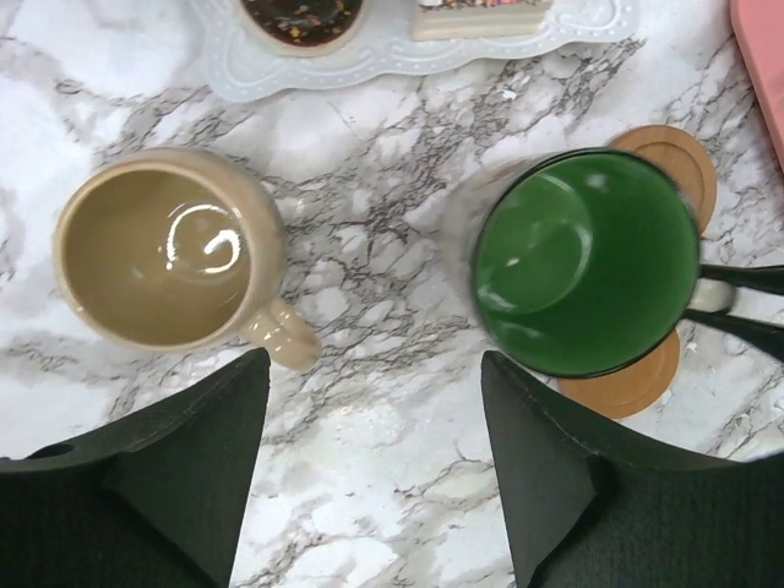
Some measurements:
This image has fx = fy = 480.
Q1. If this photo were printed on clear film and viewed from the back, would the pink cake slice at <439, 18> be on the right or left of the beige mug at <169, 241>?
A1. left

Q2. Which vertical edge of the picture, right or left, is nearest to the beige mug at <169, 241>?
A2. left

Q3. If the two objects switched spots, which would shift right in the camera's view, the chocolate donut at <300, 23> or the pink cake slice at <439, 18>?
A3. the chocolate donut

